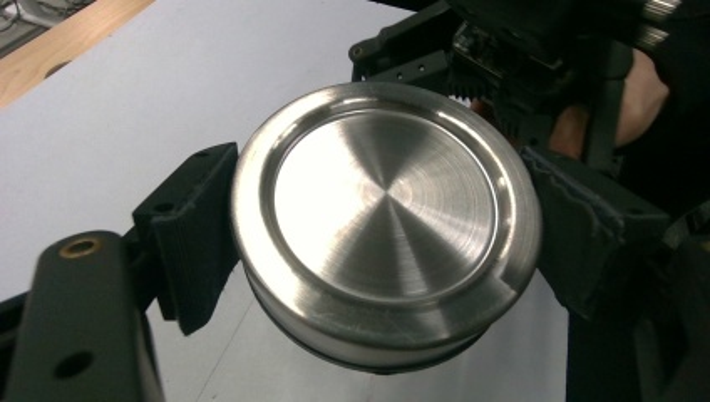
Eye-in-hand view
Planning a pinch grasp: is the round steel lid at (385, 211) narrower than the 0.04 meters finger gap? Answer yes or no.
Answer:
No
